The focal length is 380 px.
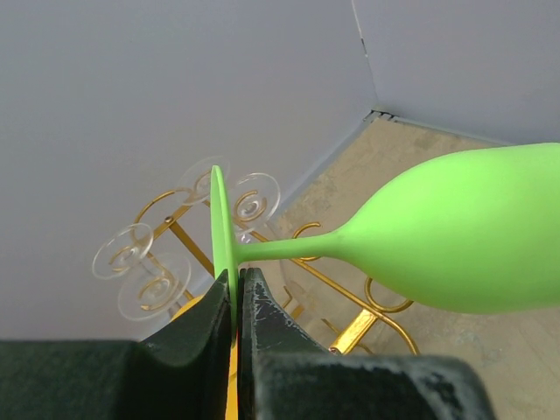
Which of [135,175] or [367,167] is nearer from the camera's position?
[135,175]

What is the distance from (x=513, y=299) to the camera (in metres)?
0.16

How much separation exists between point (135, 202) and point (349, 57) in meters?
0.55

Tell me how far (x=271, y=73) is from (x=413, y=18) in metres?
0.28

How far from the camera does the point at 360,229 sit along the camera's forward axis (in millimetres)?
163

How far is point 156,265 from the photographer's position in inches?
13.01

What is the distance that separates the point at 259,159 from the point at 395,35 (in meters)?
0.37

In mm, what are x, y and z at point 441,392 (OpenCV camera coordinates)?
(14, 15, 32)

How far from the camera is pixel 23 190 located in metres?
0.51

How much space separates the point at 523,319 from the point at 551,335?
0.03 metres

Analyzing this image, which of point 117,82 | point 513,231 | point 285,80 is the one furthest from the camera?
point 285,80

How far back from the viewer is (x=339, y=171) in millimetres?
827

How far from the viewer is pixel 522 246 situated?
147 mm

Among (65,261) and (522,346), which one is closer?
(522,346)

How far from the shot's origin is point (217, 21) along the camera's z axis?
606 millimetres

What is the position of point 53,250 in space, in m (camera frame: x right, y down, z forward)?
(-0.348, 0.062, 0.560)

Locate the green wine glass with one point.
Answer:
(492, 231)

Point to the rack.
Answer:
(378, 306)

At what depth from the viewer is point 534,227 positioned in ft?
0.48
